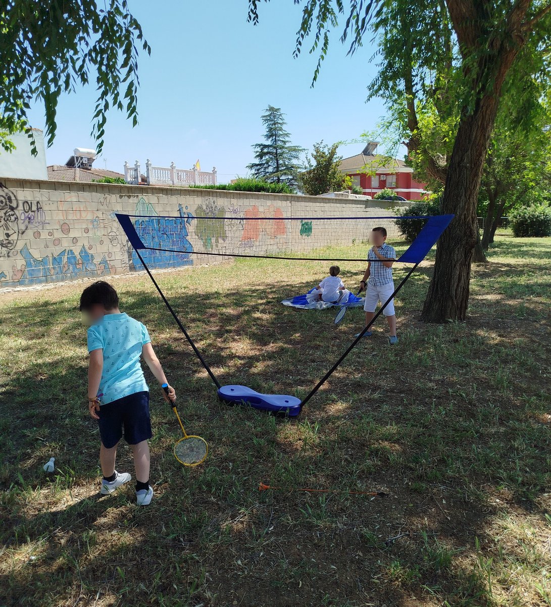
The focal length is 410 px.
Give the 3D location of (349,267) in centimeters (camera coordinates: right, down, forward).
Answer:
(248, -120, 1366)

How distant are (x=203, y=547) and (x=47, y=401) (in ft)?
8.42

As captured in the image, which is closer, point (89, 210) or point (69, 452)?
point (69, 452)

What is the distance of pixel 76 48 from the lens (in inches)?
139

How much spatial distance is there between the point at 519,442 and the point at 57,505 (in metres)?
3.27

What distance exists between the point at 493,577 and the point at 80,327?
19.9 ft

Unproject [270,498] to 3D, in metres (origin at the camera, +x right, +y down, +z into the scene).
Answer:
(-0.03, 1.24, 2.60)

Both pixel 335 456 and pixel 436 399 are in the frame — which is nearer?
pixel 335 456

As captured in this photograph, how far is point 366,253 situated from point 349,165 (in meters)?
52.2

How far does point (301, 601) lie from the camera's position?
6.27 feet

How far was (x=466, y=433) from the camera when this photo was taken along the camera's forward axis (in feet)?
10.7

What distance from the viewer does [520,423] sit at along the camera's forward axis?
11.2 feet

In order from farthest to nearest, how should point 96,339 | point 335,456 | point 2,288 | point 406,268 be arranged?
1. point 406,268
2. point 2,288
3. point 335,456
4. point 96,339

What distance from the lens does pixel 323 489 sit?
2678 mm

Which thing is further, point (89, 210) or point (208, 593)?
point (89, 210)

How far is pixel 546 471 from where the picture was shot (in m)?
2.80

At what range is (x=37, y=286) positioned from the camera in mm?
9445

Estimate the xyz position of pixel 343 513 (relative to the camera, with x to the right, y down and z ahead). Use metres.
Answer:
(0.41, 1.26, 2.46)

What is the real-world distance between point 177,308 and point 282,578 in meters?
5.90

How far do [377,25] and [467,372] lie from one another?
424 centimetres

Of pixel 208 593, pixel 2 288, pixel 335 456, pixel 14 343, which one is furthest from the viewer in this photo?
pixel 2 288

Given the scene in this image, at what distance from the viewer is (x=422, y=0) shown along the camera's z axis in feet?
15.8

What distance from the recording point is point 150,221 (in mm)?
11680
